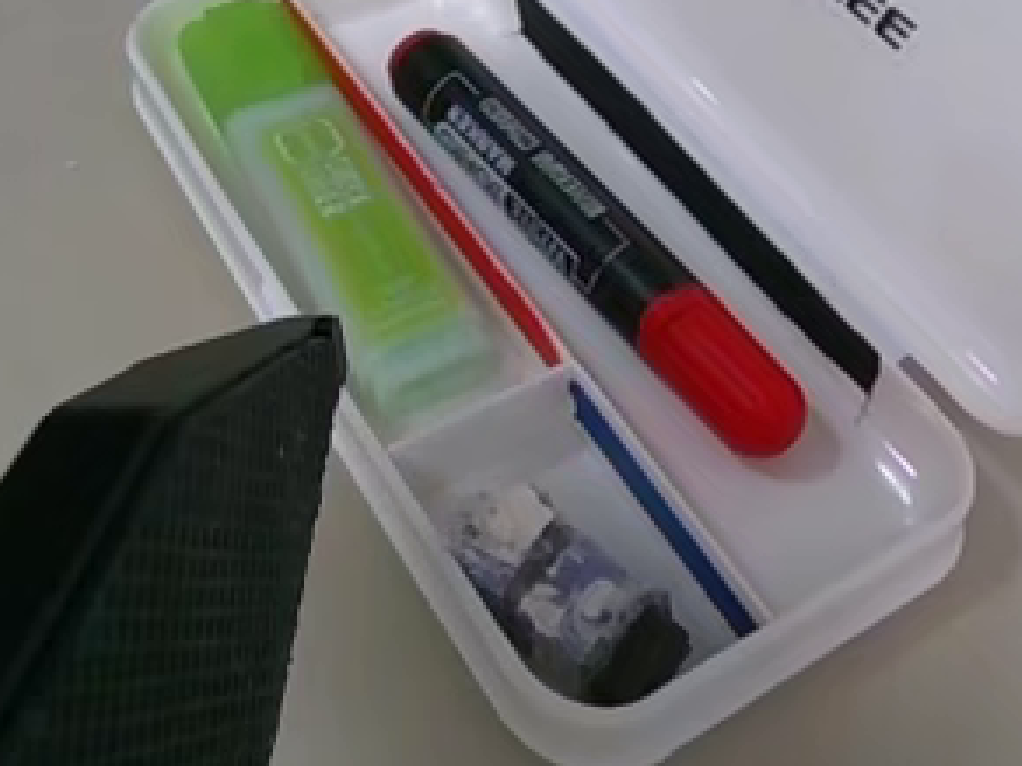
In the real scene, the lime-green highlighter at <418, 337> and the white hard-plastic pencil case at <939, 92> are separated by 0.10m, point to point.
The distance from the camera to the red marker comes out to 0.26m.
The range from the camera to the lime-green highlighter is 0.24m.
